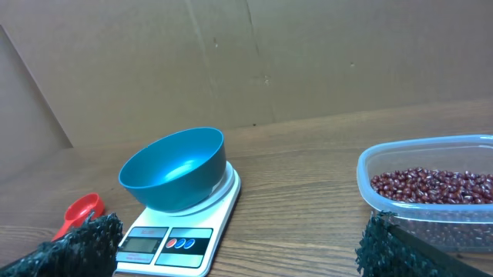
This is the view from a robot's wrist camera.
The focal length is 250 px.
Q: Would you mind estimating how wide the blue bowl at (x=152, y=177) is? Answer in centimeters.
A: 13.6 cm
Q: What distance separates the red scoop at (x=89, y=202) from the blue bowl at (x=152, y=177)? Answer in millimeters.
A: 167 mm
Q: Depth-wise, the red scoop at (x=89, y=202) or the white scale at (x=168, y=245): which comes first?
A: the white scale
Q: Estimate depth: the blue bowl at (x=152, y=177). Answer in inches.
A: 17.1 in
